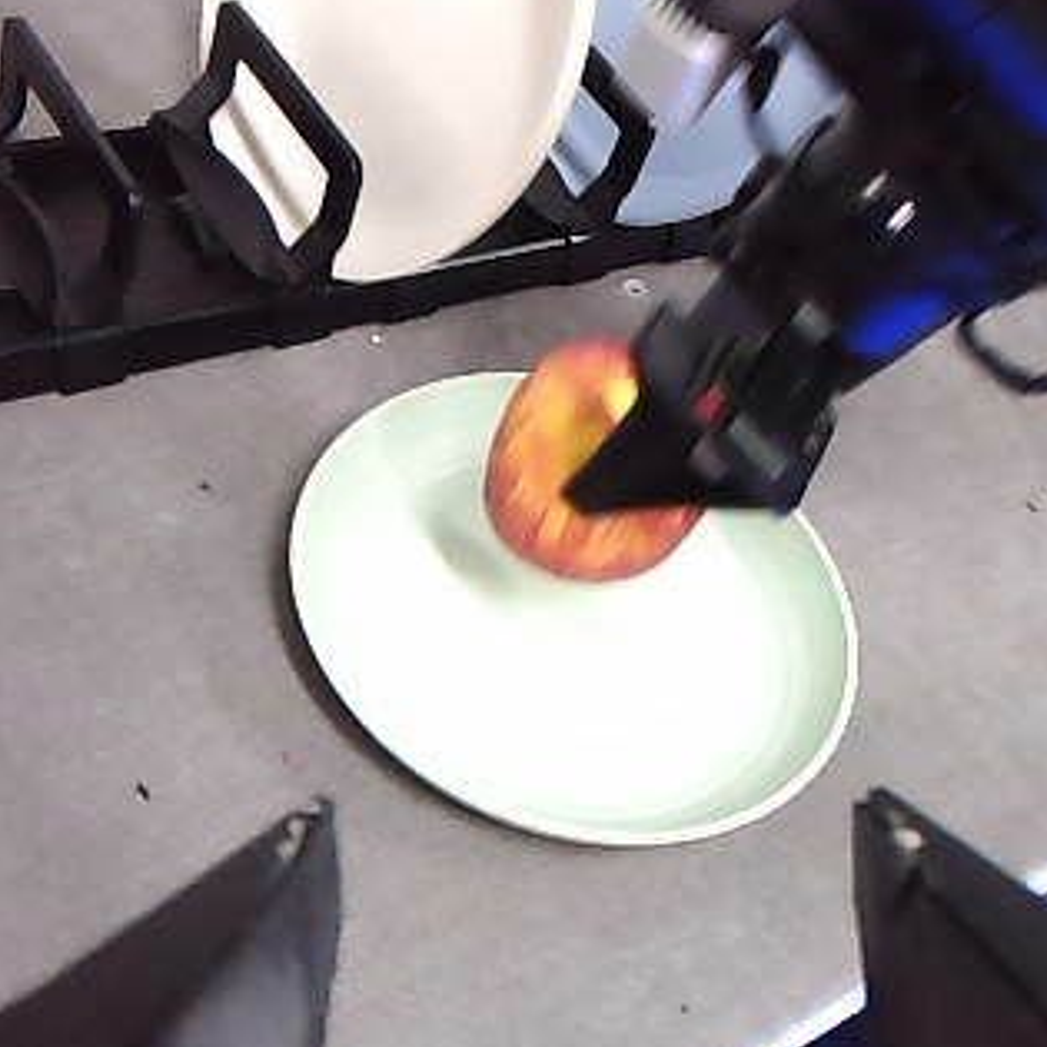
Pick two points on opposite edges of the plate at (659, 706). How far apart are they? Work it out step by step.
True span ≈ 19.6 cm
Edge pixels: (303, 495), (826, 757)
Span in the image = √((826 - 303)² + (757 - 495)²) = 585 px
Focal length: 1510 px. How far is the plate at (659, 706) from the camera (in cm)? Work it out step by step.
Distance from the camera = focal length · true span / span in the image = 1510 · 19.6 / 585 = 50.6 cm
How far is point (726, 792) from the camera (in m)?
0.49
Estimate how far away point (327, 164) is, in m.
0.55
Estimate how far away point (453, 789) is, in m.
0.46
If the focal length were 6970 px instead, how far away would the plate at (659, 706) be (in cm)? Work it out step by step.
Distance from the camera = focal length · true span / span in the image = 6970 · 19.6 / 585 = 233.5 cm
